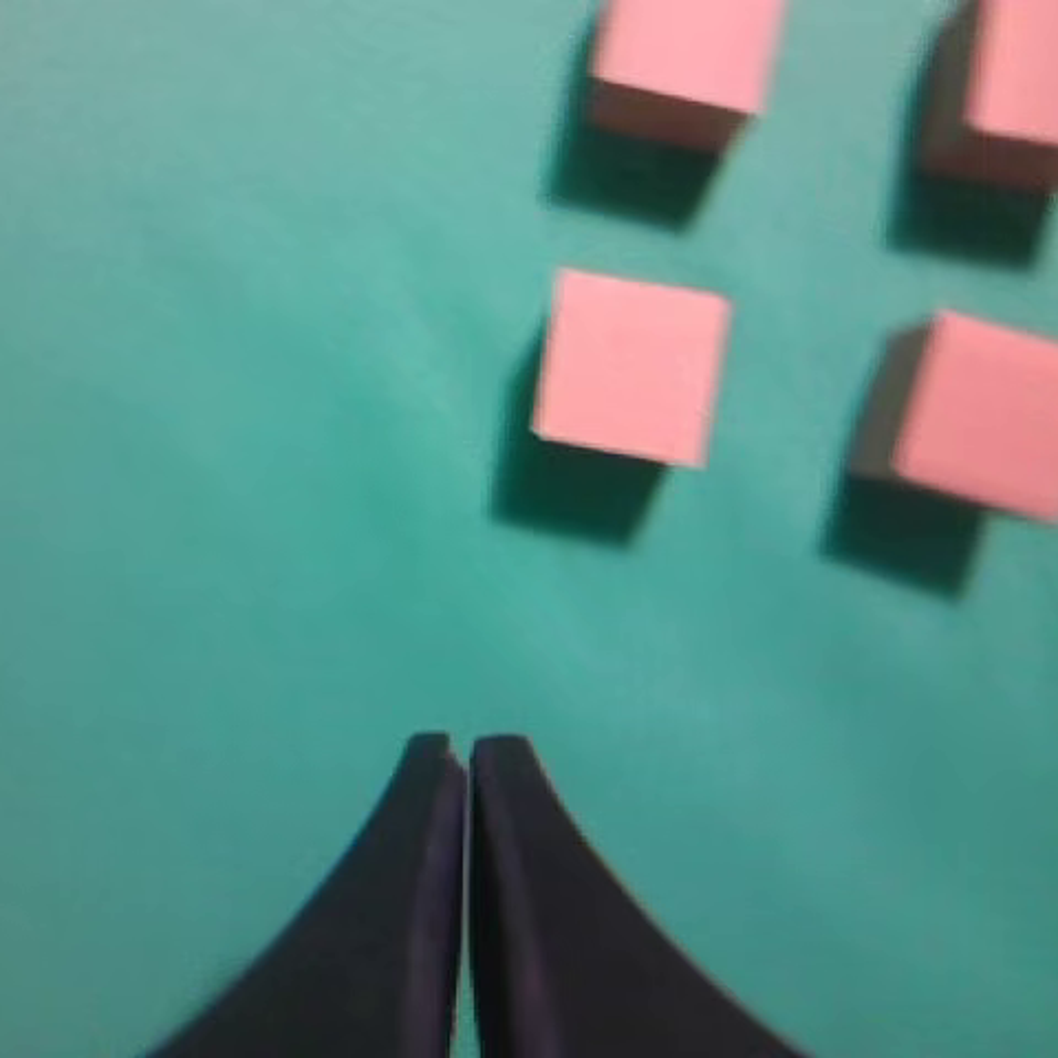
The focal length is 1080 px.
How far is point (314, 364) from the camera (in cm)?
23.0
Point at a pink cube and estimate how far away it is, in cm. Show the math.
Position in the image: (679, 67)
Edges: (591, 74), (768, 74)
Size in pixels = 768 − 591 = 177 px
True size ≈ 3.1 cm
Distance = focal length × true size / size in pixels = 1080 × 3.1 / 177 = 18.9 cm
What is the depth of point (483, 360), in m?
0.227
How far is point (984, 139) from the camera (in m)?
0.199
